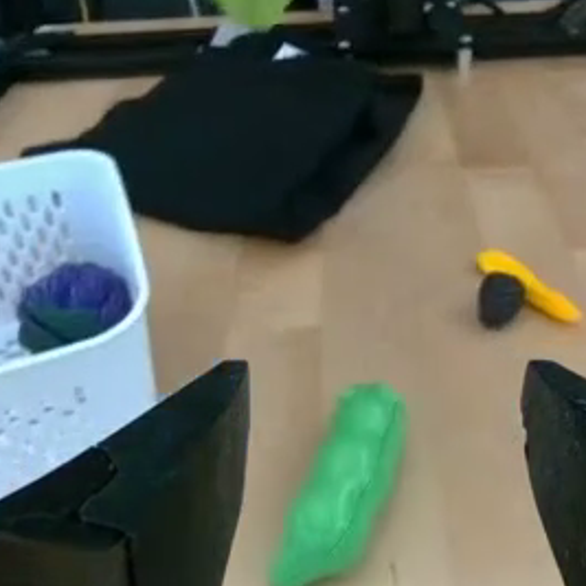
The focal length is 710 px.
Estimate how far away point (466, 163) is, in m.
0.487
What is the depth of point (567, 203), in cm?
43.8
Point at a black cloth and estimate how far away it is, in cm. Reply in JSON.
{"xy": [246, 148], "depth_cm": 48.1}
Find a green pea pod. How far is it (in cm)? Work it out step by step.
Location: (350, 481)
Edge pixels: (308, 478), (380, 510)
Size in the image = √((380 − 308)² + (510 − 478)²) = 79 px
Actual size ≈ 2.7 cm
Distance = focal length × actual size ÷ size in the image = 710 × 2.7 ÷ 79 = 24.3 cm
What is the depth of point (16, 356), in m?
0.342
